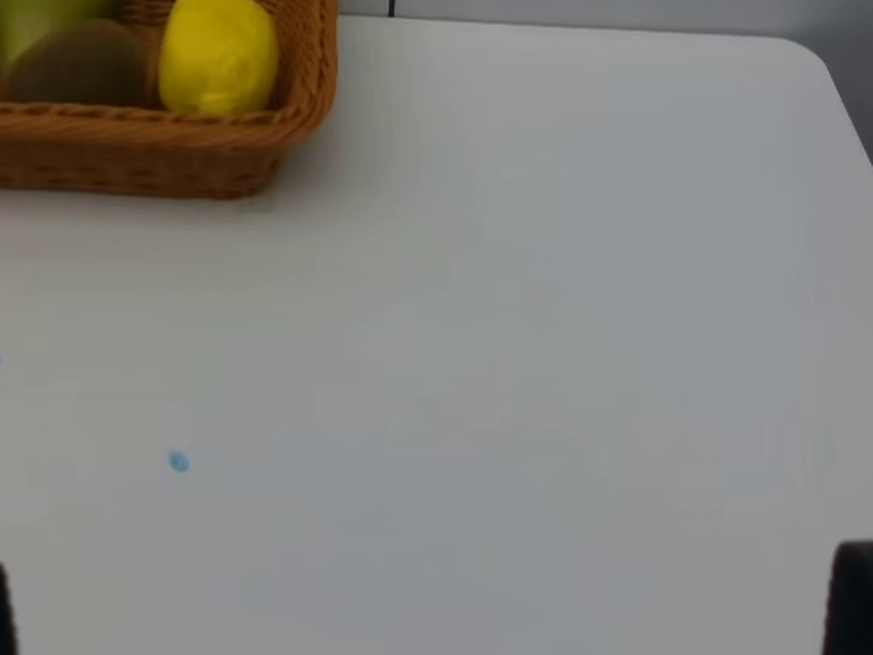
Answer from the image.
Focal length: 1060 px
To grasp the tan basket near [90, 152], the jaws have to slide left.
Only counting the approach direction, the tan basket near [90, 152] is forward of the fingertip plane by 400 millimeters.
